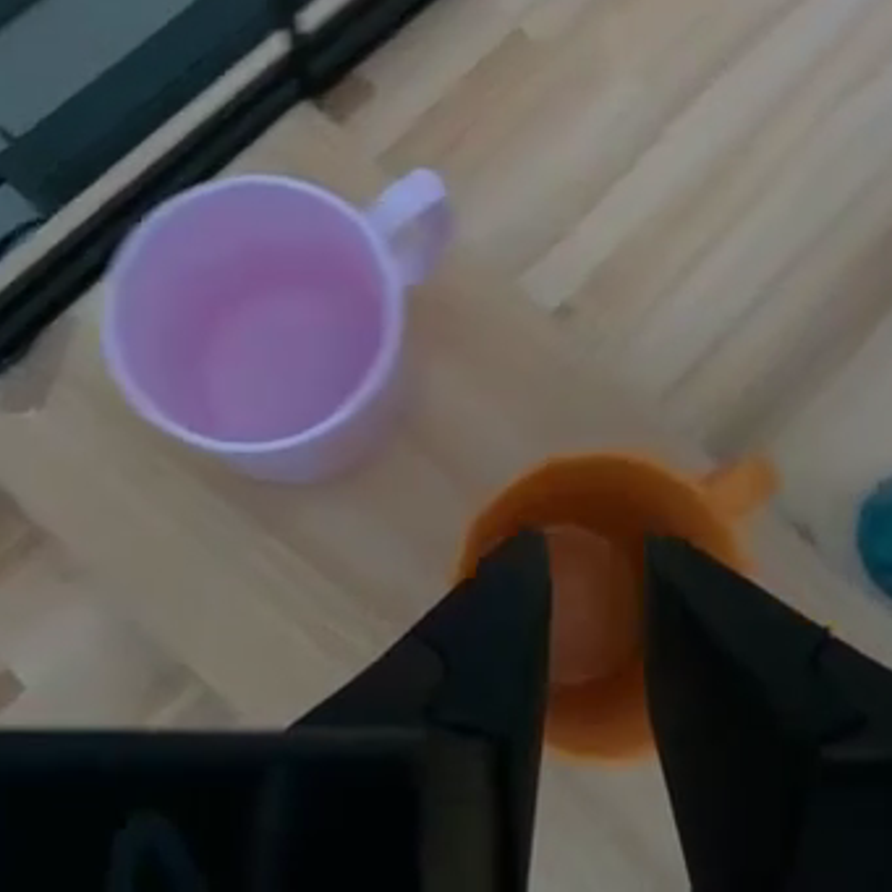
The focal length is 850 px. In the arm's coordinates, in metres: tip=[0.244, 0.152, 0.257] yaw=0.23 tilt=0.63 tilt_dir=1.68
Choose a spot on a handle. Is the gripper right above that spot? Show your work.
Handle: at (409, 215)
Where the gripper would land: (496, 642)
Gap right in the picture ≈ -0.034 m
Gap up in the picture ≈ 0.129 m
Picture right, in the arm's axes = (cos(yaw), sin(yaw)) = (cos(0.23), sin(0.23)) = (0.974, 0.228)
Picture up, in the arm's axes = (-sin(yaw), cos(yaw)) = (-0.228, 0.974)
Move = gap right × picture right + gap up × picture up = -0.034 × (0.974, 0.228) + 0.129 × (-0.228, 0.974) = (-0.063, 0.118) m
New position = tip + move = (0.244, 0.152) + (-0.063, 0.118) = (0.181, 0.270) m
Length of the move = √((-0.063)² + 0.118²) = 0.134 m
Lined up (within 0.02 m)? 0.134 ≥ 0.02, so no
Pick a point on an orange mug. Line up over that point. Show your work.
Orange mug: at (602, 500)
Where the gripper would land: (496, 642)
Gap right in the picture ≈ 0.030 m
Gap up in the picture ≈ 0.041 m
Picture right, in the arm's axes = (cos(yaw), sin(yaw)) = (cos(0.23), sin(0.23)) = (0.974, 0.228)
Picture up, in the arm's axes = (-sin(yaw), cos(yaw)) = (-0.228, 0.974)
Move = gap right × picture right + gap up × picture up = 0.030 × (0.974, 0.228) + 0.041 × (-0.228, 0.974) = (0.020, 0.047) m
New position = tip + move = (0.244, 0.152) + (0.020, 0.047) = (0.264, 0.199) m
Length of the move = √(0.020² + 0.047²) = 0.051 m
Lined up before the move (within 0.02 m)? 0.051 ≥ 0.02, so no
